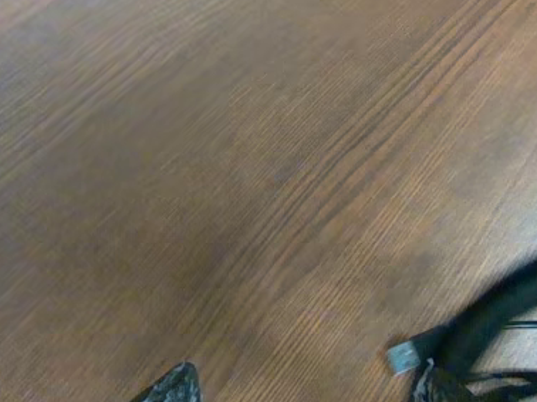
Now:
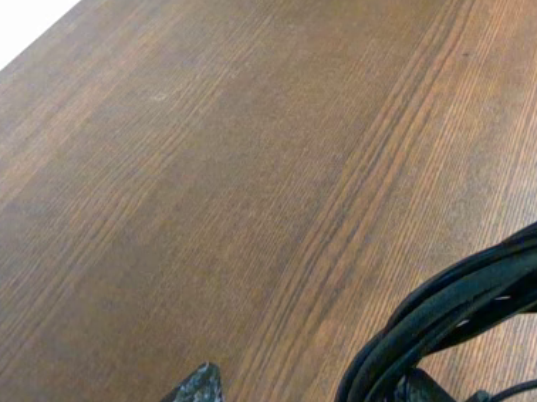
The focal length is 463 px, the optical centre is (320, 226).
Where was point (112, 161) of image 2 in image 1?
[146, 7]
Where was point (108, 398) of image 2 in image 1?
[102, 235]
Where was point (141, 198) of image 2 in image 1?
[170, 52]
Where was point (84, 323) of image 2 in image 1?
[88, 158]
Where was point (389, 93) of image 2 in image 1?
[447, 20]
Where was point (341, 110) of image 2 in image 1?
[395, 23]
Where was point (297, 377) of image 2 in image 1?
[298, 261]
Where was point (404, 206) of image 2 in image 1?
[436, 132]
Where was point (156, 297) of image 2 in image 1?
[169, 152]
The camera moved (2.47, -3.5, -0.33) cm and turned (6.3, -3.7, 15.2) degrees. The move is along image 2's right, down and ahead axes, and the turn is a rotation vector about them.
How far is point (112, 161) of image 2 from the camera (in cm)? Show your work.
Match in image 1: (146, 7)
Lens distortion: small
Corrected for the turn = (146, 7) rotated by (-6.3, 3.7, -15.2) degrees = (144, 116)
Shift in y = 116 - 161 = -45 px
Pixels from centre = 116 - 226 = -110 px
Depth = (focal length × move down - pixels from centre × move ahead) / shift = (463 × (-3.5) - (-110) × (-0.33)) / (-45) = (-1620.5 - 36.3) / (-45) = -1656.8 / (-45) = 36.8 cm
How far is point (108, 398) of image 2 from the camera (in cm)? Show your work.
Match in image 1: (102, 235)
Lens distortion: small
Corrected for the turn = (102, 235) rotated by (-6.3, 3.7, -15.2) degrees = (151, 337)
Shift in y = 337 - 398 = -61 px
Pixels from centre = 337 - 226 = 111 px
Depth = (focal length × move down - pixels from centre × move ahead) / shift = (463 × (-3.5) - 111 × (-0.33)) / (-61) = (-1620.5 - (-36.63)) / (-61) = -1583.87 / (-61) = 26.0 cm
